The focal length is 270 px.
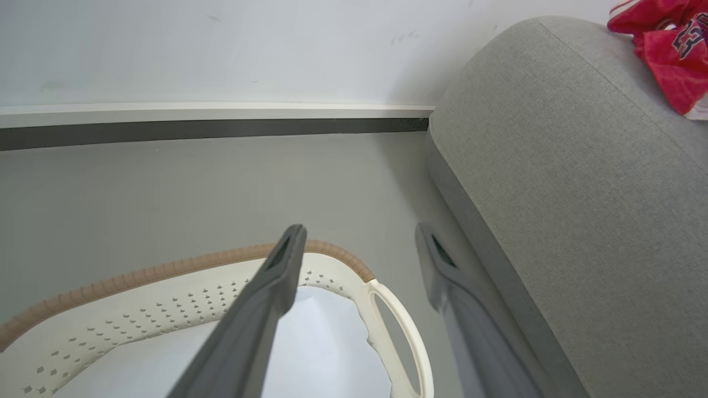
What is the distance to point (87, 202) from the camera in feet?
1.146

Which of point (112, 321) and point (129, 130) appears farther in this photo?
point (129, 130)

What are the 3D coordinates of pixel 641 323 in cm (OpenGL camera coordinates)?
(30.0, -11.9, -26.7)

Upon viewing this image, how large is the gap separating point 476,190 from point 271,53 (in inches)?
14.81

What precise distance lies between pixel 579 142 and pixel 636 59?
0.126 metres

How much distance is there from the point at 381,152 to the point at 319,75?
0.689 feet

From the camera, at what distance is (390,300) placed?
238 mm

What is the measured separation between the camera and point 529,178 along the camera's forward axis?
0.349 m

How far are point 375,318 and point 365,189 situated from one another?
0.306 metres

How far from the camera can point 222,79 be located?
0.402 metres

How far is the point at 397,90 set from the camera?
555mm

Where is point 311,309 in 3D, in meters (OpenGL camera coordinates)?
(-0.051, -0.116, -0.314)

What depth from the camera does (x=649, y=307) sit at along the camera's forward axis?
0.260 meters

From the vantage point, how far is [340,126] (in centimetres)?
56.9

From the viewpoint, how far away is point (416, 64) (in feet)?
1.682

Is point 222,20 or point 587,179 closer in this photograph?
point 587,179

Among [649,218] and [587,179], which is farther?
[587,179]
